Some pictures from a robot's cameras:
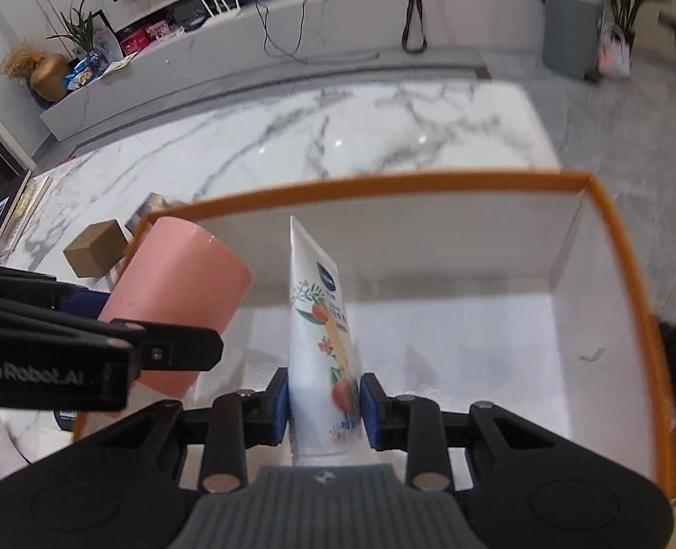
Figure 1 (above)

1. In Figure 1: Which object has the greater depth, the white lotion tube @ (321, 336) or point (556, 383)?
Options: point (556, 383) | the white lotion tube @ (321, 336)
point (556, 383)
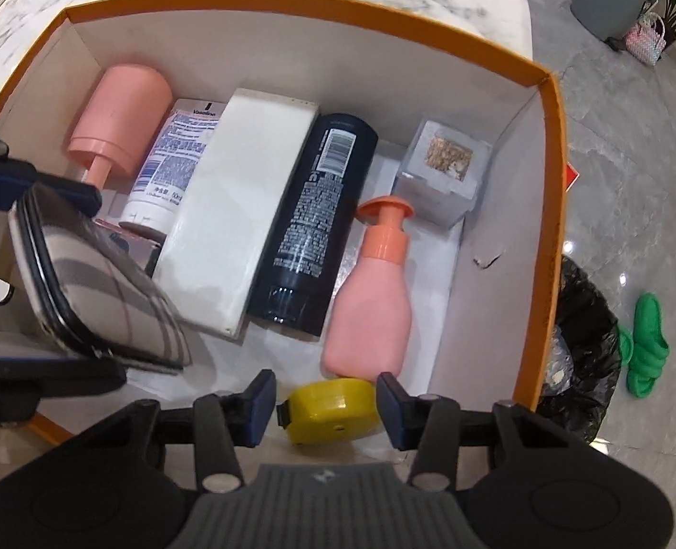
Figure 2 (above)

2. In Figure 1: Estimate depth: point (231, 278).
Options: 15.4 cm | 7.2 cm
15.4 cm
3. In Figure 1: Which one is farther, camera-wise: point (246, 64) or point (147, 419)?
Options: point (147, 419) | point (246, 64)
point (246, 64)
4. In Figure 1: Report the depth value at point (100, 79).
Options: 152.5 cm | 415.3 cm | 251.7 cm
152.5 cm
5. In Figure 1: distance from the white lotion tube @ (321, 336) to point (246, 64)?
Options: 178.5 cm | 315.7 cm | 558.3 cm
178.5 cm
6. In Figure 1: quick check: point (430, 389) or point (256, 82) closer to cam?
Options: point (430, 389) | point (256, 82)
point (430, 389)
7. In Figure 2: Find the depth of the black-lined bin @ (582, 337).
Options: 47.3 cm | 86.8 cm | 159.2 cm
47.3 cm
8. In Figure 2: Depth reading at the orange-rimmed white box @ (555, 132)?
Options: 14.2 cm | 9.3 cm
14.2 cm
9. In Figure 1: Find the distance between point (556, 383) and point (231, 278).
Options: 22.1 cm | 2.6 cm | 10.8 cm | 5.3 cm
22.1 cm
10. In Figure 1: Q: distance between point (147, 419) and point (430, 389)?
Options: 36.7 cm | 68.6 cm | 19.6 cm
19.6 cm
